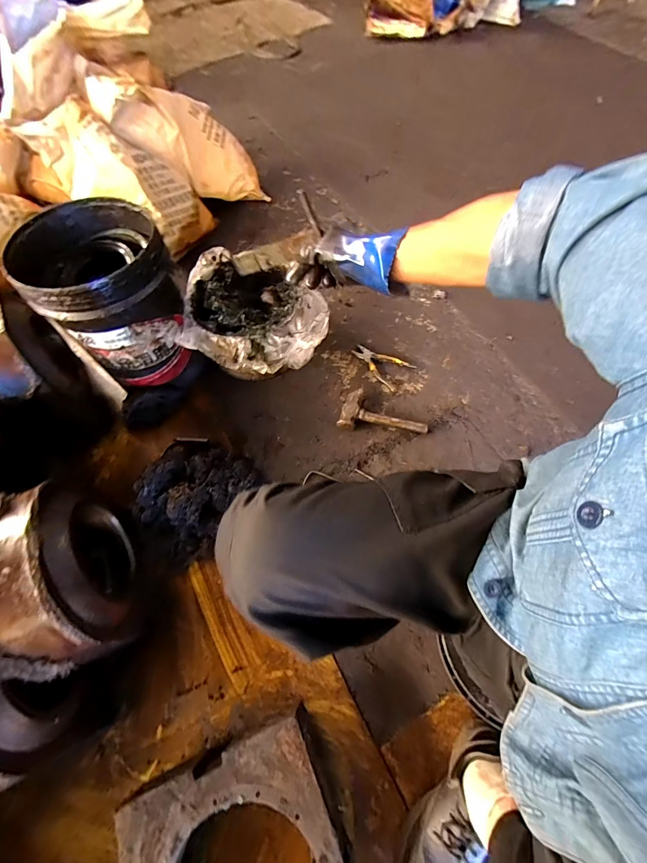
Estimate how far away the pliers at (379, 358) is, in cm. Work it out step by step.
Opposite edges: (351, 352), (395, 391)
True size across the line of sight ≈ 17.0 cm
Size in the image = √((395 - 351)² + (391 - 352)²) = 59 px
Focal length ≈ 350 px
Distance = focal length × true size / size in the image = 350 × 17.0 / 59 = 100.8 cm
